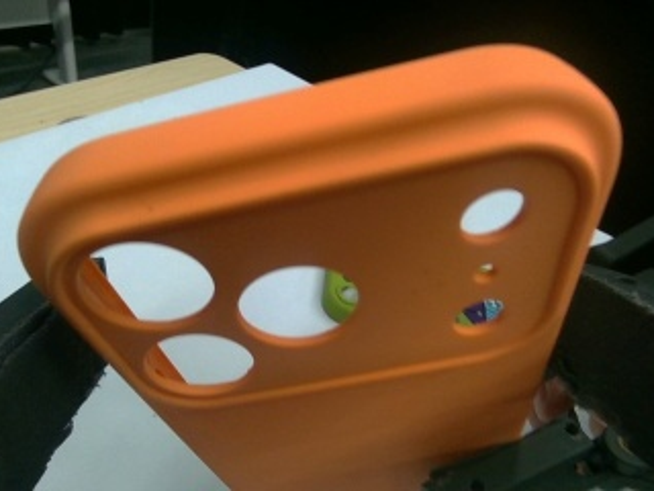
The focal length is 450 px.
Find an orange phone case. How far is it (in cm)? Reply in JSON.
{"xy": [366, 256], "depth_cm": 5.6}
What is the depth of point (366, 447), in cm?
9.5
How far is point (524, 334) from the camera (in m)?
0.072
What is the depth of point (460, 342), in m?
0.072
